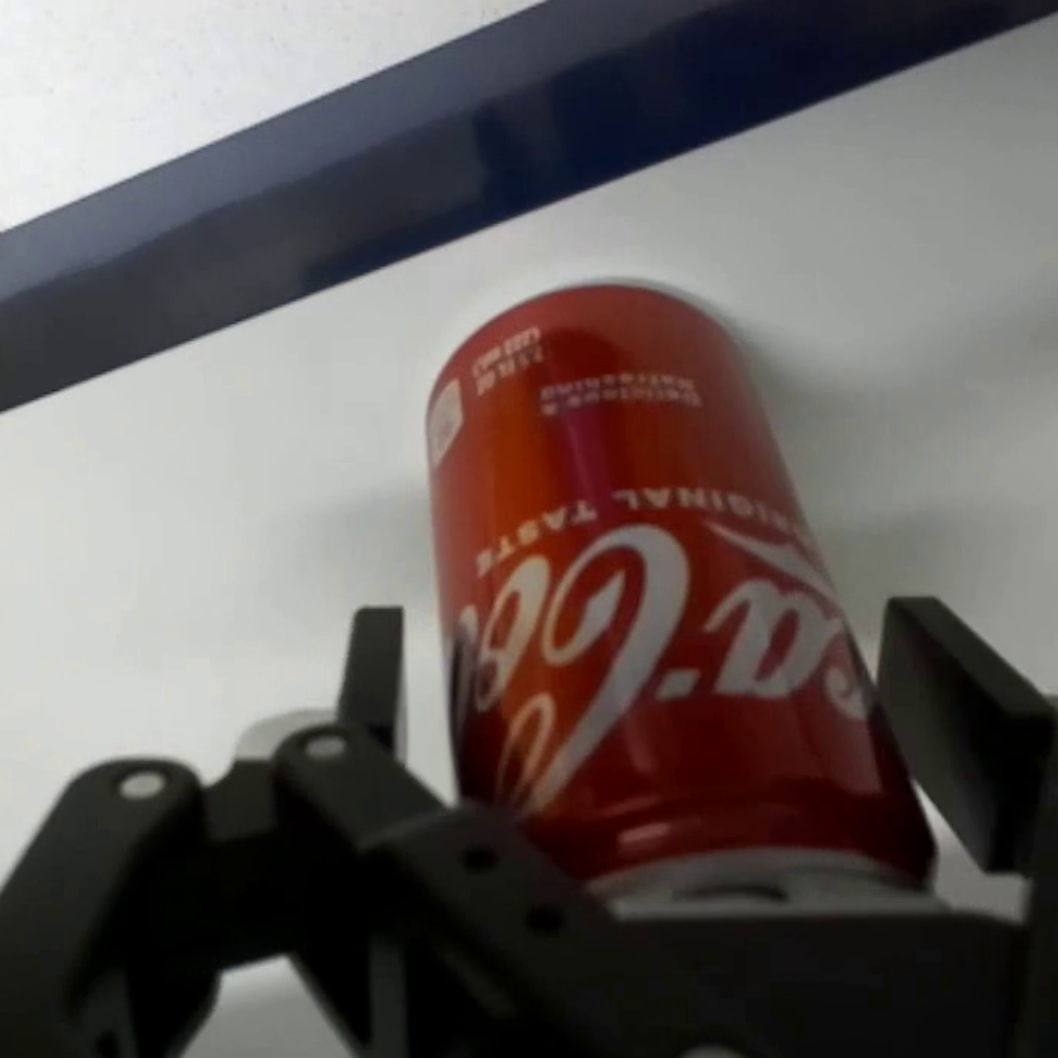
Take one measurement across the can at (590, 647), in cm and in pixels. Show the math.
Actual span: about 5.4 cm
Edge pixels: (449, 703), (820, 558)
Apparent span = sqrt((820 - 449)^2 + (703 - 558)^2) = 398 px
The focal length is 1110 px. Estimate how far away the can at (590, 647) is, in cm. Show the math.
Distance from the camera = focal length * actual span / apparent span = 1110 * 5.4 / 398 = 15.1 cm
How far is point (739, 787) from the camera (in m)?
0.119
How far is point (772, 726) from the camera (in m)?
0.125
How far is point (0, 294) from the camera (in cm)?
22.1
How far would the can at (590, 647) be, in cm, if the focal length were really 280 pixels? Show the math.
Distance from the camera = focal length * actual span / apparent span = 280 * 5.4 / 398 = 3.8 cm
